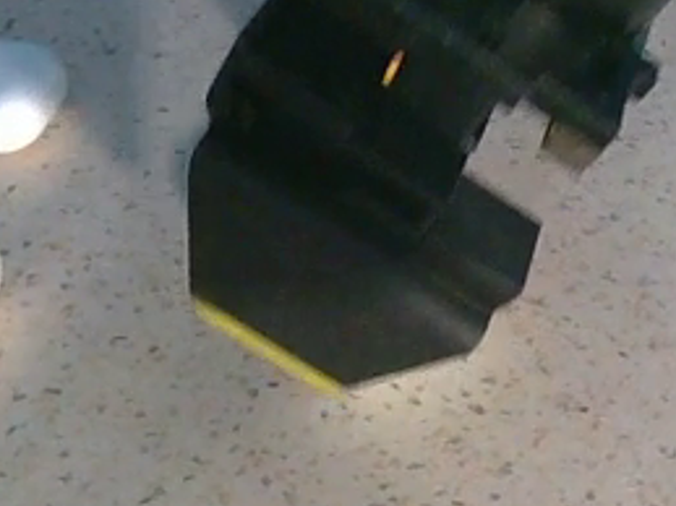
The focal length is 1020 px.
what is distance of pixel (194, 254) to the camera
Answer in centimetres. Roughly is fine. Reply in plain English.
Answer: From the lens, pixel (194, 254) is about 19 cm away.
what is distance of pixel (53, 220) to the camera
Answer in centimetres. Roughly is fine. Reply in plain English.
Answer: From the lens, pixel (53, 220) is about 32 cm away.
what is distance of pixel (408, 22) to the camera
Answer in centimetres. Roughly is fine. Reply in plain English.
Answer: From the lens, pixel (408, 22) is about 16 cm away.
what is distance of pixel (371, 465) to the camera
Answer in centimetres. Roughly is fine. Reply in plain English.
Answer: From the lens, pixel (371, 465) is about 25 cm away.
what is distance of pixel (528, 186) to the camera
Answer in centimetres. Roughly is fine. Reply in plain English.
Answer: From the lens, pixel (528, 186) is about 32 cm away.
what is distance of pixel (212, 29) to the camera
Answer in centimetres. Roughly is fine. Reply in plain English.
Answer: From the lens, pixel (212, 29) is about 38 cm away.
